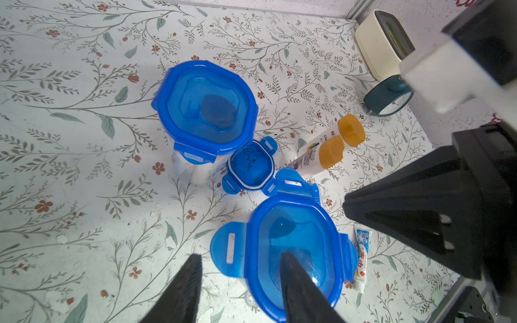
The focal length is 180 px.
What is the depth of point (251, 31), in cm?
41.8
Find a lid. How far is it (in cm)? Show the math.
Position in the image: (203, 103)
Edge pixels: (183, 63), (229, 153)
Apparent size = √((229 − 183)² + (153 − 63)²) = 101 px
Physical size ≈ 8.7 cm
Distance = focal length × physical size ÷ apparent size = 180 × 8.7 ÷ 101 = 15.5 cm
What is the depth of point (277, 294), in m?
0.128
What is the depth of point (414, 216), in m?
0.133
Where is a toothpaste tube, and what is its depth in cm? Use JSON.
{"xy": [363, 232], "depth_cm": 32.3}
